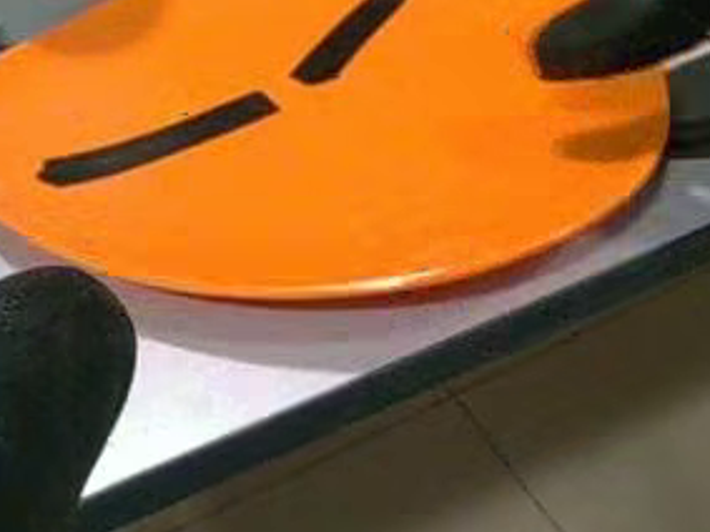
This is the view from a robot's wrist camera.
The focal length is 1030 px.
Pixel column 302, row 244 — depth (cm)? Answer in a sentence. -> Along the camera's viewing axis, pixel column 302, row 244 is 29 cm out.
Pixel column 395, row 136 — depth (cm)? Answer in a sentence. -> Along the camera's viewing axis, pixel column 395, row 136 is 33 cm out.
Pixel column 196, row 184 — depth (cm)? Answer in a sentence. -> Along the camera's viewing axis, pixel column 196, row 184 is 32 cm out.
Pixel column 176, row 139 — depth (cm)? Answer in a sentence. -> Along the camera's viewing axis, pixel column 176, row 139 is 34 cm out.
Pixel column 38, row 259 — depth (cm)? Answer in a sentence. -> Along the camera's viewing axis, pixel column 38, row 259 is 30 cm out.
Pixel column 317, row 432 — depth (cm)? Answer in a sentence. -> Along the camera's viewing axis, pixel column 317, row 432 is 26 cm out.
